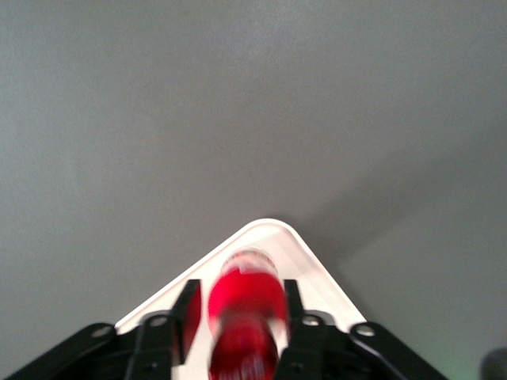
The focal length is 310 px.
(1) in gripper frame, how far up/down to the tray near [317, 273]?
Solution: 4.1 cm down.
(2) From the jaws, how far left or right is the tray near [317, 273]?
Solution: 6.6 cm to the right.
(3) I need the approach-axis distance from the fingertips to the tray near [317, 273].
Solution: Roughly 12.7 cm.
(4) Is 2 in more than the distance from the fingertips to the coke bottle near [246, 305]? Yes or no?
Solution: Yes.
